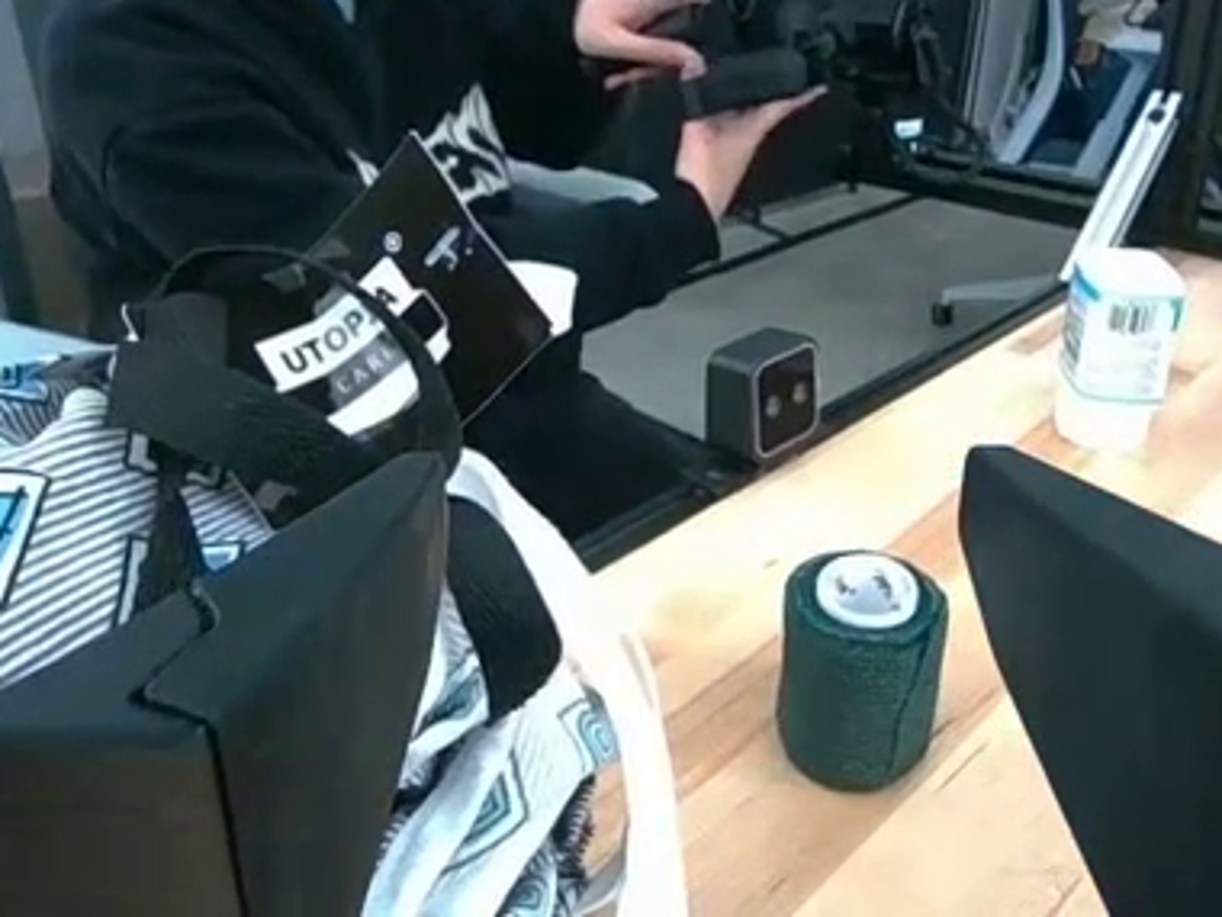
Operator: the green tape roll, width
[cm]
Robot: Around 4.2 centimetres, I'd say.
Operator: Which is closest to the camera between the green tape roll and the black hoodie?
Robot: The green tape roll is closer.
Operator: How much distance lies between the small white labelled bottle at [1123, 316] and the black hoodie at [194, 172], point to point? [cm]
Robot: Around 42.8 centimetres.
